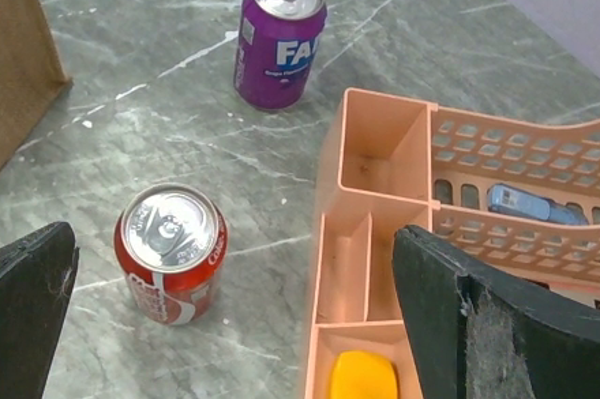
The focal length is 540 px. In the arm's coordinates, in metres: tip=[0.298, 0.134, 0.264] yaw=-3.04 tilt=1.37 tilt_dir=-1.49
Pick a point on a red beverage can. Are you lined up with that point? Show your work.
Red beverage can: at (169, 233)
Spot straight below the gripper: (211, 363)
Offset right in the picture ≈ -0.030 m
Offset up in the picture ≈ 0.053 m
Picture right, in the arm's axes = (cos(yaw), sin(yaw)) = (cos(-3.04), sin(-3.04)) = (-0.995, -0.101)
Picture up, in the arm's axes = (-sin(yaw), cos(yaw)) = (0.101, -0.995)
Move = offset right × picture right + offset up × picture up = -0.030 × (-0.995, -0.101) + 0.053 × (0.101, -0.995) = (0.035, -0.050) m
Target = tip + move = (0.298, 0.134) + (0.035, -0.050) = (0.333, 0.084) m
Length of the move = √(0.035² + (-0.050)²) = 0.061 m
Lined up (within 0.02 m)? 0.061 ≥ 0.02, so no
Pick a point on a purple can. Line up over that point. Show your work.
Purple can: at (285, 3)
Spot straight below the gripper: (211, 363)
Offset right in the picture ≈ 0.039 m
Offset up in the picture ≈ 0.234 m
Picture right, in the arm's axes = (cos(yaw), sin(yaw)) = (cos(-3.04), sin(-3.04)) = (-0.995, -0.101)
Picture up, in the arm's axes = (-sin(yaw), cos(yaw)) = (0.101, -0.995)
Move = offset right × picture right + offset up × picture up = 0.039 × (-0.995, -0.101) + 0.234 × (0.101, -0.995) = (-0.015, -0.237) m
Target = tip + move = (0.298, 0.134) + (-0.015, -0.237) = (0.283, -0.103) m
Length of the move = √((-0.015)² + (-0.237)²) = 0.237 m
Lined up before the move (within 0.02 m)? 0.237 ≥ 0.02, so no
